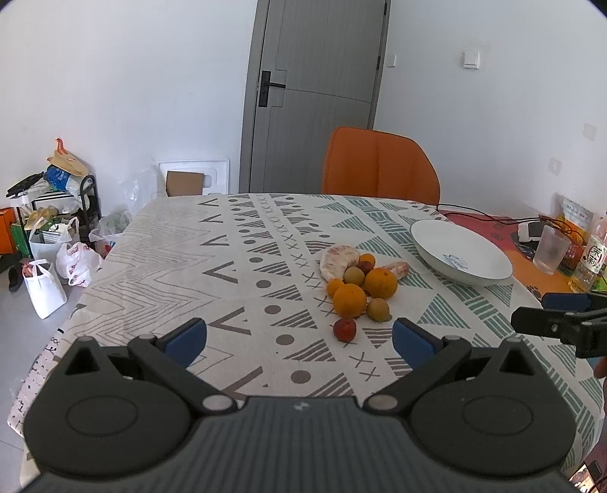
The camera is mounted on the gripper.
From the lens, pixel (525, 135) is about 73.9 centimetres away.
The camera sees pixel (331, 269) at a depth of 37.2 centimetres.
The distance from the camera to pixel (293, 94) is 156.9 centimetres.
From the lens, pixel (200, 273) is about 34.5 centimetres away.
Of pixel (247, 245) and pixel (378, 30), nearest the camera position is pixel (247, 245).
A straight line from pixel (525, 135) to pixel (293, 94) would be 133.9 centimetres long.
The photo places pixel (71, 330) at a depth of 22.0 centimetres.
